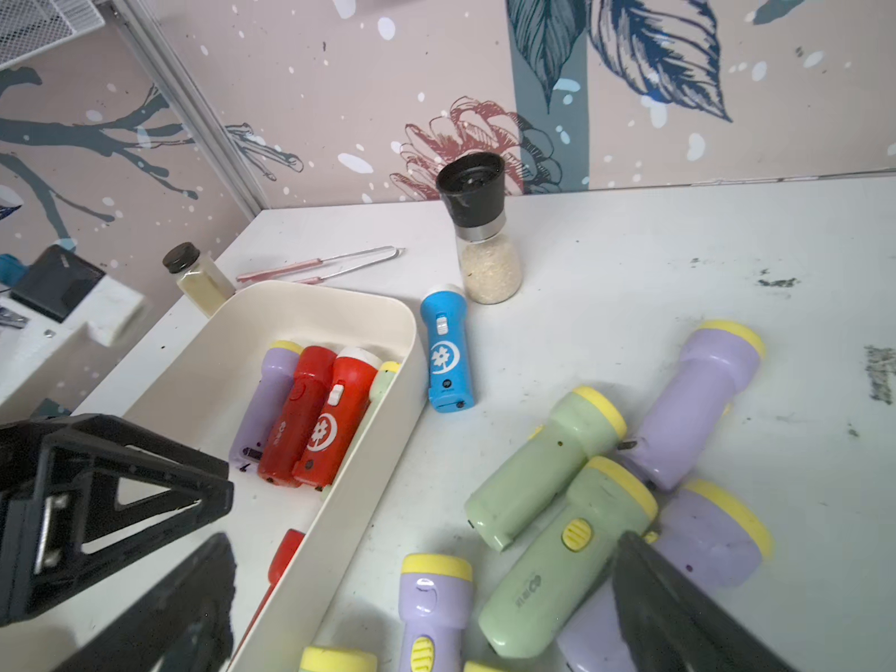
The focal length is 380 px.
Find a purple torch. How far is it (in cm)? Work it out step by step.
Position in the image: (436, 577)
Opposite edges: (400, 615), (470, 617)
Size in the image = √((470 - 400)² + (617 - 615)²) = 70 px
Physical size ≈ 4.1 cm
Distance = focal length × physical size / size in the image = 380 × 4.1 / 70 = 22.3 cm
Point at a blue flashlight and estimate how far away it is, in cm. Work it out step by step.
Position in the image: (444, 309)
Opposite edges: (441, 287), (453, 411)
Size in the image = √((453 - 441)² + (411 - 287)²) = 125 px
Physical size ≈ 11.4 cm
Distance = focal length × physical size / size in the image = 380 × 11.4 / 125 = 34.7 cm
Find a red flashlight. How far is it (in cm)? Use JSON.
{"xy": [357, 363], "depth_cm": 34.5}
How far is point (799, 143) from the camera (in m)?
0.396
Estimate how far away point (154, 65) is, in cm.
60.6
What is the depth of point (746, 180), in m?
0.436
